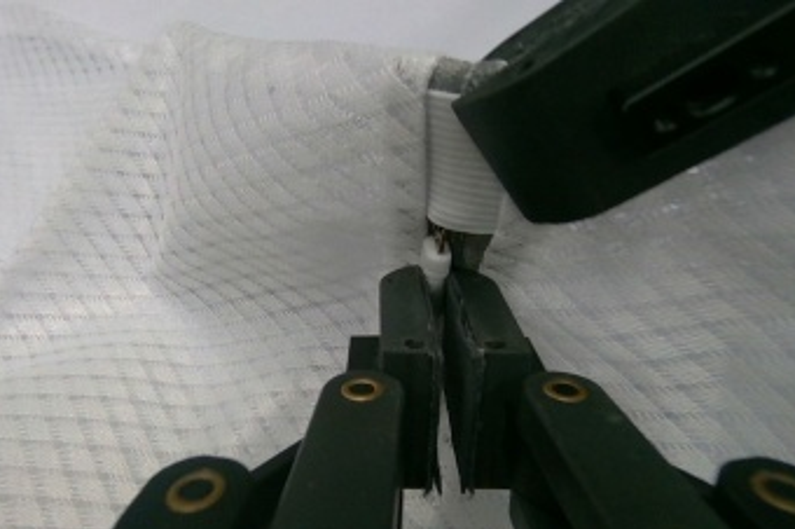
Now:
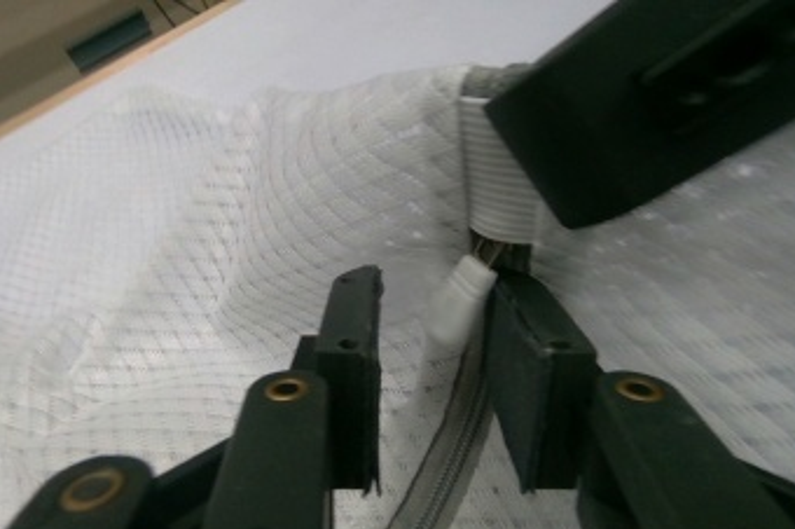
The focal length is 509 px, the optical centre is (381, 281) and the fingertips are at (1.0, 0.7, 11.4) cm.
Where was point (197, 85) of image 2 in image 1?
[90, 9]
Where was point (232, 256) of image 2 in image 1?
[150, 214]
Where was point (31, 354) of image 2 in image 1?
out of view
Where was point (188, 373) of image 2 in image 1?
[99, 343]
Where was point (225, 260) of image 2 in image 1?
[141, 218]
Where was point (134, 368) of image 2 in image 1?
[31, 337]
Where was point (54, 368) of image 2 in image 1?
out of view
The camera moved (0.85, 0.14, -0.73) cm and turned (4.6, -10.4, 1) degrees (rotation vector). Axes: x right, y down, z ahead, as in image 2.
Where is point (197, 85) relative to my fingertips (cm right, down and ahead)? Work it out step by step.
Same point in image 1: (90, 9)
Lens distortion: small, but the shift is too small to rely on once the turn is undone
Depth ≈ 30.4 cm
Right of the camera = (x - centre x) * depth / focal length = (197 - 381) * 30.4 / 509 = -11.0 cm
Down from the camera = (y - centre y) * depth / focal length = (85 - 281) * 30.4 / 509 = -11.7 cm
From the fingertips = (right, down, depth) - fingertips = (-11.0, -11.7, 30.4) - (1.0, 0.7, 11.4) = (-12.0, -12.4, 19.0) cm
Between the fingers? no
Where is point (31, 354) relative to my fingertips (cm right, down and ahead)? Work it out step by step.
Same point in image 1: out of view, so can't triangulate
Depth ≈ 17.6 cm
Right of the camera = (x - centre x) * depth / focal length = (31 - 381) * 17.6 / 509 = -12.1 cm
Down from the camera = (y - centre y) * depth / focal length = (354 - 281) * 17.6 / 509 = 2.5 cm
From the fingertips = (right, down, depth) - fingertips = (-12.1, 2.5, 17.6) - (1.0, 0.7, 11.4) = (-13.1, 1.8, 6.2) cm
Between the fingers? no
